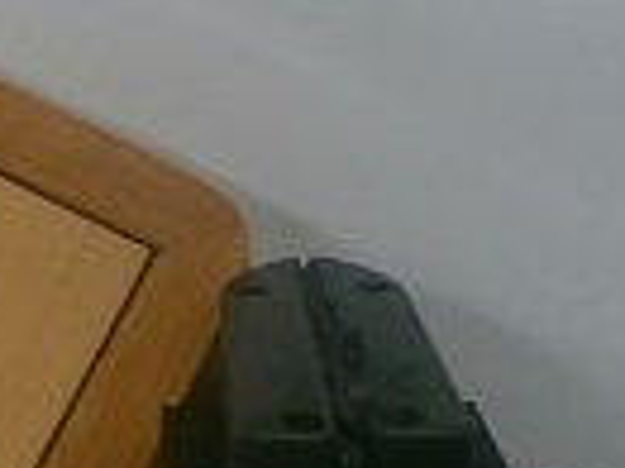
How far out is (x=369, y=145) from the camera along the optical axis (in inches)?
5.25

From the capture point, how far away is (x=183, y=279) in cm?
11.9

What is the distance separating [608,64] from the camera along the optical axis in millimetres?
140

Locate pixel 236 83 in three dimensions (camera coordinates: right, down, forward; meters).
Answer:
(-0.010, -0.019, 0.134)

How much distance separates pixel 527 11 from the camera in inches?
5.56

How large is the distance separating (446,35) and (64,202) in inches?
2.18

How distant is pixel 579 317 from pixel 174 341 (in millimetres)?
53

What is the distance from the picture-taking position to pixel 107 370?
101 millimetres

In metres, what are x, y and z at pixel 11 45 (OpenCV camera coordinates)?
(-0.039, -0.024, 0.132)

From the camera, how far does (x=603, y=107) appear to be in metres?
0.138

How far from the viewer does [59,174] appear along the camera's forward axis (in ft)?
0.410

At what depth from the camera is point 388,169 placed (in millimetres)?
133

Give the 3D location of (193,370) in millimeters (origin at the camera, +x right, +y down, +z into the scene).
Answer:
(-12, 14, 102)

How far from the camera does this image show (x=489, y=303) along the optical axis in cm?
12.9

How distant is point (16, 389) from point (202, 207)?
0.125 feet
